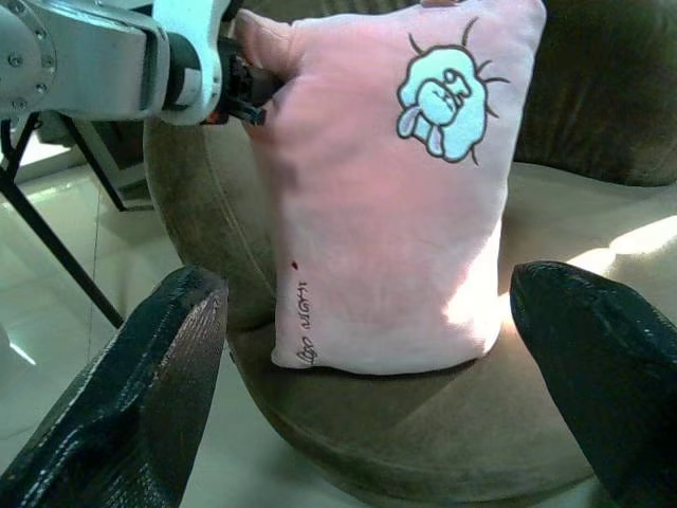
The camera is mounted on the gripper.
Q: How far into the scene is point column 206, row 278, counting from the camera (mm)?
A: Maybe 86 mm.
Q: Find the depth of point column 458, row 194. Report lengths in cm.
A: Roughly 40.5 cm from the viewpoint.
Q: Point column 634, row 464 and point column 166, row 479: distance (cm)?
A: About 7.3 cm.
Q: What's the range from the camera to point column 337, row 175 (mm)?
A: About 400 mm.
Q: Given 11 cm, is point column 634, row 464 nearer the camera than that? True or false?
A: True.
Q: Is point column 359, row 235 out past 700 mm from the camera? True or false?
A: False.
